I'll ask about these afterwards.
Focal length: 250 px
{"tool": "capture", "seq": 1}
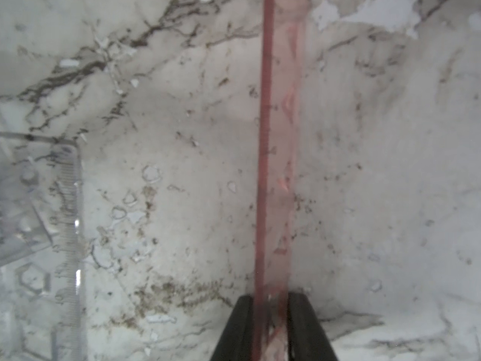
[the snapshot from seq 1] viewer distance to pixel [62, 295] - 10.7 centimetres.
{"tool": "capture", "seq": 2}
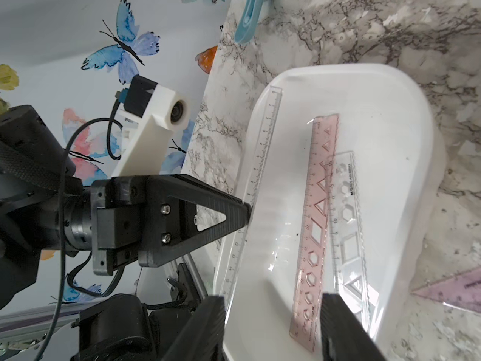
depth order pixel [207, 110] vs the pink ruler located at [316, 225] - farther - Pixel [207, 110].
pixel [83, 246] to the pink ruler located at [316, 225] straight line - 19.7 centimetres.
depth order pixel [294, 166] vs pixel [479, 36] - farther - Pixel [294, 166].
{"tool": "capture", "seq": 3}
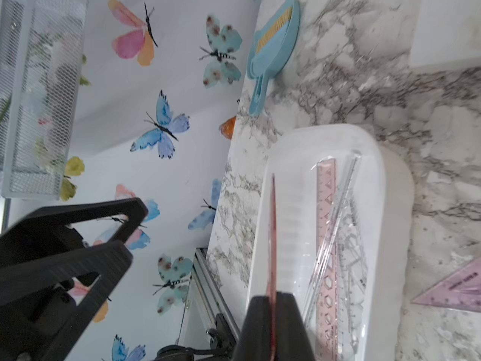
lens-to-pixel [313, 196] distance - 31.4 centimetres.
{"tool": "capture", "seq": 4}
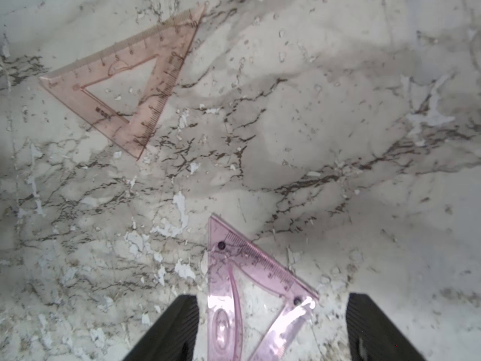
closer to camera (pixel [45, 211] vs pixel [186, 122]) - Pixel [186, 122].
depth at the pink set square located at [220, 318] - 14.4 centimetres.
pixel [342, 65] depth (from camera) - 11.2 centimetres.
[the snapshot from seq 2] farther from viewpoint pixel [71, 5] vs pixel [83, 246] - Pixel [71, 5].
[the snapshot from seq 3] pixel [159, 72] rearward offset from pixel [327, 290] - 27.9 centimetres.
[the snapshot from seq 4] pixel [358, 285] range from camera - 11.9 centimetres.
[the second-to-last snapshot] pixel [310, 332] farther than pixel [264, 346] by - 22.9 centimetres.
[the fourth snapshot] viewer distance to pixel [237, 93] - 13.0 centimetres.
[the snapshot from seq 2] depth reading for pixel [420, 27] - 17.9 centimetres.
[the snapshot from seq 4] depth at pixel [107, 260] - 16.6 centimetres.
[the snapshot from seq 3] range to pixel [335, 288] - 27.2 centimetres.
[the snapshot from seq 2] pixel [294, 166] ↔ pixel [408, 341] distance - 16.4 centimetres.
